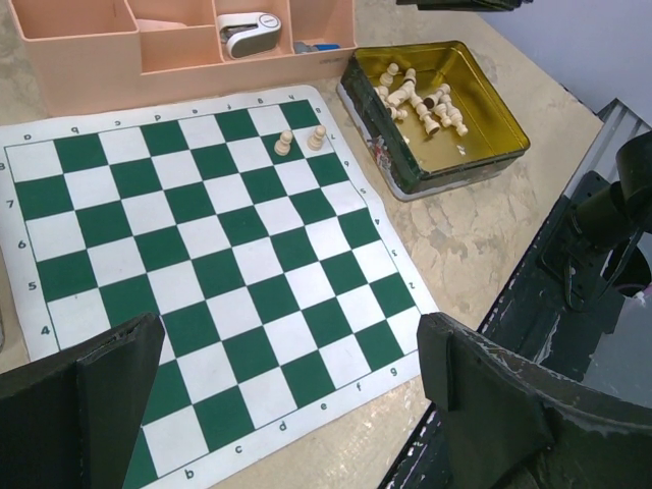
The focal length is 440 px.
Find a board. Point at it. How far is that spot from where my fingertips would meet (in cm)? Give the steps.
Where the fingertips would meet: pixel (295, 322), depth ≈ 14.8 cm
Board: pixel (160, 218), depth ≈ 38.1 cm
Ahead = object depth - fingertip depth = 38.1 - 14.8 = 23.3 cm
Right of the fingertips ≈ -13.0 cm
Down from the fingertips ≈ -5.1 cm
Distance = sqrt(ahead^2 + right^2 + down^2) = sqrt(23.3^2 + (-13.0)^2 + (-5.1)^2) = 27.2 cm
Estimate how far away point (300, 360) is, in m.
0.367
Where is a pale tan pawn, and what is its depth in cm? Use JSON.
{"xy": [316, 140], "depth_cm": 46.2}
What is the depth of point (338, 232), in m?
0.432
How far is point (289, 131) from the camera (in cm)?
43.3
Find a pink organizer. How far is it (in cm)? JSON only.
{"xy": [112, 65], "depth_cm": 36.9}
